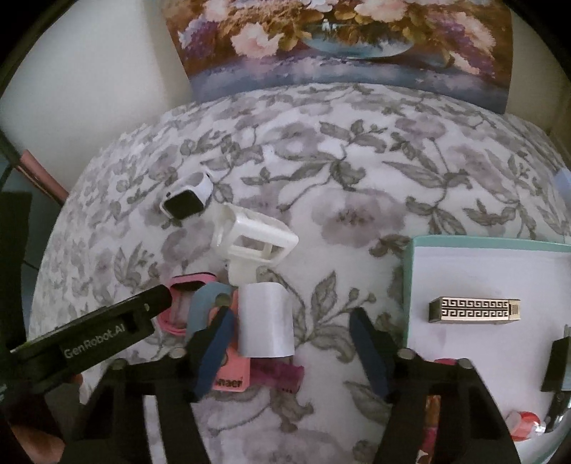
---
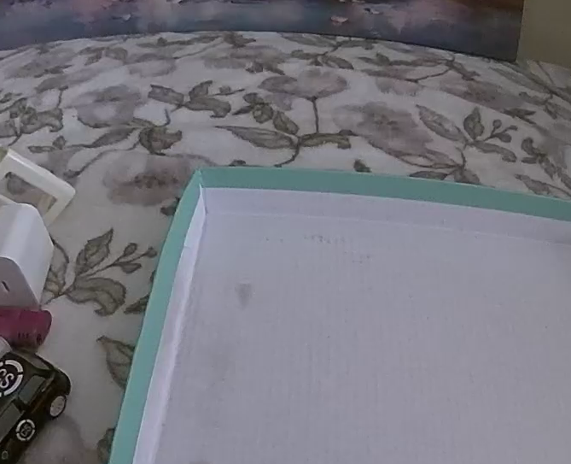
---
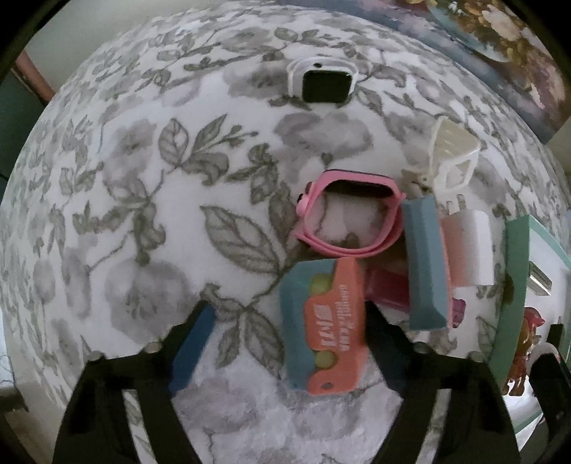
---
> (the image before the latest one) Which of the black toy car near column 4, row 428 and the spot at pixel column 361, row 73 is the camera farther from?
The farther one is the spot at pixel column 361, row 73.
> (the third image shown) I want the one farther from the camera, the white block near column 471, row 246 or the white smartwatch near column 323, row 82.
The white smartwatch is farther.
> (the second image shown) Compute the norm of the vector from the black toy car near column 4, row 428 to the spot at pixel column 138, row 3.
~46.2 centimetres
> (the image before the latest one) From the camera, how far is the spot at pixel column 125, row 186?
The depth is 32.1 centimetres.
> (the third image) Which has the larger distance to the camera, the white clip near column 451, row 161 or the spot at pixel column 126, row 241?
The spot at pixel column 126, row 241 sits farther back.
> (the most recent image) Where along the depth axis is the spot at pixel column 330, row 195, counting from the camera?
12.6 centimetres from the camera.
